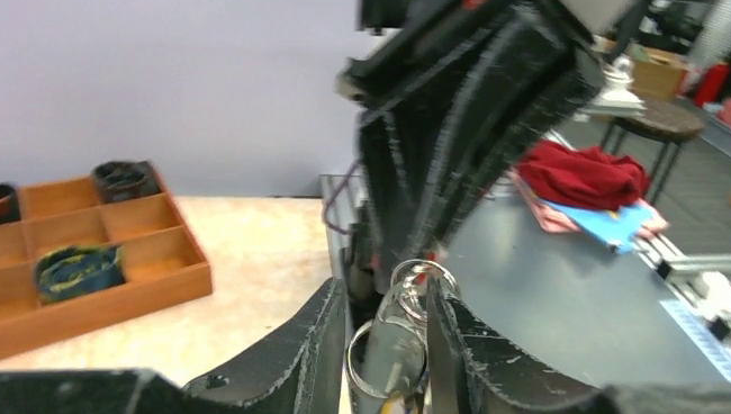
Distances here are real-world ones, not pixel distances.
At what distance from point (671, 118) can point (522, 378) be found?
6.856ft

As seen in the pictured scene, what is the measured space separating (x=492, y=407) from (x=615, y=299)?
719mm

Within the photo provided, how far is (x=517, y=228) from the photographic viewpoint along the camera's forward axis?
804mm

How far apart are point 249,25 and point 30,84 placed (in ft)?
1.063

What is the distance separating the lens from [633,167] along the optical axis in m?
0.850

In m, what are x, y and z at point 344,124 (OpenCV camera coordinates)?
(-0.034, -0.138, 0.827)

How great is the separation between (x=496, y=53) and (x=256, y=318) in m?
0.486

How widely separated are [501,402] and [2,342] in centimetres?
58.4

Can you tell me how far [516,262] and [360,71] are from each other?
0.570 meters

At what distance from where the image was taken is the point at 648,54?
349.9cm

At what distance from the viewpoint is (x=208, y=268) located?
0.585 m

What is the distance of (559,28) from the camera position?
0.175 metres

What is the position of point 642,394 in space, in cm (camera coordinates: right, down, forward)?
(1.9, 1.3, 3.2)

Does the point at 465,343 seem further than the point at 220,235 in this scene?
No

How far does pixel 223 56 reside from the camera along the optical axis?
73.5 cm

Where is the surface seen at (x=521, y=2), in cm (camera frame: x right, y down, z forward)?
(5.5, -7.1, 17.0)

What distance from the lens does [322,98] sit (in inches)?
31.31

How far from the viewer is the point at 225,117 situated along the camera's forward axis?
0.789m

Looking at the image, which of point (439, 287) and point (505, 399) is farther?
point (439, 287)

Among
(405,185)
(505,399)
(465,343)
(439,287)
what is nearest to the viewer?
(505,399)

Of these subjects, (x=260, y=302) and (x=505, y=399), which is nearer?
(x=505, y=399)

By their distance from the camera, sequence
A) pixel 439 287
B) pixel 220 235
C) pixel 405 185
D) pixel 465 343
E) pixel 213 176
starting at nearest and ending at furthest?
1. pixel 465 343
2. pixel 439 287
3. pixel 405 185
4. pixel 220 235
5. pixel 213 176

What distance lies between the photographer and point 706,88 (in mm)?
3795
